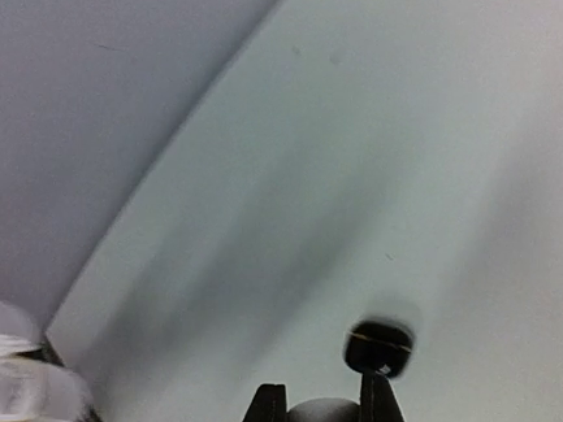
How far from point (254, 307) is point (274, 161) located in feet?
0.531

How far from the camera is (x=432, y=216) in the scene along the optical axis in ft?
1.271

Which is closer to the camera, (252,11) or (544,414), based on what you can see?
(544,414)

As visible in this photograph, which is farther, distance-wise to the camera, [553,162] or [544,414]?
[553,162]

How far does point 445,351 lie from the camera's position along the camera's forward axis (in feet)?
1.102

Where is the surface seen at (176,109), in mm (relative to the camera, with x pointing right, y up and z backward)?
(-145, 136, -588)

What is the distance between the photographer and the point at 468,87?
16.57 inches

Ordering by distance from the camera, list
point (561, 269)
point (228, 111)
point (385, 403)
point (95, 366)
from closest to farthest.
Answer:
point (385, 403) < point (561, 269) < point (95, 366) < point (228, 111)

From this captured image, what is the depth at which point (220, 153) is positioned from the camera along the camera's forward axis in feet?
1.747

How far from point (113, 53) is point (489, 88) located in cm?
42.7

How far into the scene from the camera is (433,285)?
0.363 metres

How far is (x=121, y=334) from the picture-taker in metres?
0.489

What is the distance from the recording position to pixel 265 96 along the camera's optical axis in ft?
1.773

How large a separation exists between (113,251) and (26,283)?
5.17 inches

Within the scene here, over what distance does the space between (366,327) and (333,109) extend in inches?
9.74

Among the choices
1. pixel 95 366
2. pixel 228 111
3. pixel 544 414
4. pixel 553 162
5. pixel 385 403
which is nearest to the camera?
pixel 385 403

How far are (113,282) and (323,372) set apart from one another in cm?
29.0

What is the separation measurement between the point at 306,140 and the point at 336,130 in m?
0.035

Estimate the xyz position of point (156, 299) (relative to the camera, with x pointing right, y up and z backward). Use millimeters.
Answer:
(-141, -100, -487)

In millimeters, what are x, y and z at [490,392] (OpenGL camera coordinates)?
(161, -146, -306)

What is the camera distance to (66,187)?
0.515 m

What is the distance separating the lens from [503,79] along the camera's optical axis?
40.5 cm

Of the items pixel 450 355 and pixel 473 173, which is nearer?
pixel 450 355
